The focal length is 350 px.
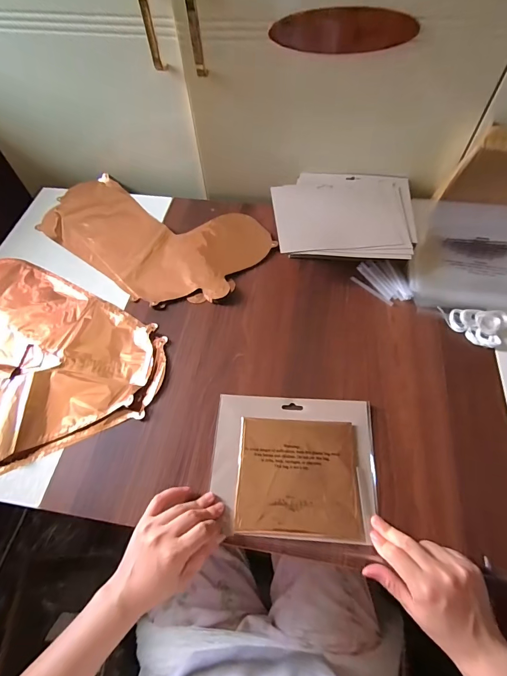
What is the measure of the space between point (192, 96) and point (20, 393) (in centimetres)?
53.5

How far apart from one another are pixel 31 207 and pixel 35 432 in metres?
0.50

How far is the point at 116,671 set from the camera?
67.2cm

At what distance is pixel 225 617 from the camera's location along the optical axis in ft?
1.67

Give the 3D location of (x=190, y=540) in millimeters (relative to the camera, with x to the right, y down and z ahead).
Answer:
(-63, 203, 347)

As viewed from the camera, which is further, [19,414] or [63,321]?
[63,321]

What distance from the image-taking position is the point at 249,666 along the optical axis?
37.0 cm

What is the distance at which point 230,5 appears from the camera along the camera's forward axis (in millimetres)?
886

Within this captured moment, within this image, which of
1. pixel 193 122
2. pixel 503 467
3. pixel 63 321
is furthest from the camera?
pixel 193 122

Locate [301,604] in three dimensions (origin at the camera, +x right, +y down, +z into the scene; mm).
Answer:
(66, 368, 478)

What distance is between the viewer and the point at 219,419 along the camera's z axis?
0.46 metres

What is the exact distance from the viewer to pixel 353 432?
43.8 cm

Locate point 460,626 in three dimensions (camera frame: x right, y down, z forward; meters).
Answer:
(0.189, 0.264, 0.317)

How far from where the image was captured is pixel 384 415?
0.46 meters

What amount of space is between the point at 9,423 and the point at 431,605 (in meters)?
0.52

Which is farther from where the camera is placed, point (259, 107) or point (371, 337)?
point (259, 107)

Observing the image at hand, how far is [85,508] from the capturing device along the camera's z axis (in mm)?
411

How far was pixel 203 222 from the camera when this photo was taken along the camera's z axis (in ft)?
2.19

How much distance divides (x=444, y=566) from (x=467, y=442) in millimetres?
159

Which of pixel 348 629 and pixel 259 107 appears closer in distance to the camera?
pixel 348 629

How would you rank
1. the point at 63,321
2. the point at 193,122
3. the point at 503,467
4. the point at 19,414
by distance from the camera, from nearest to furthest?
the point at 503,467, the point at 19,414, the point at 63,321, the point at 193,122

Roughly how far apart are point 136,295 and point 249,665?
50.5cm

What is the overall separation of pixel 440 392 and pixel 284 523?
0.876 ft
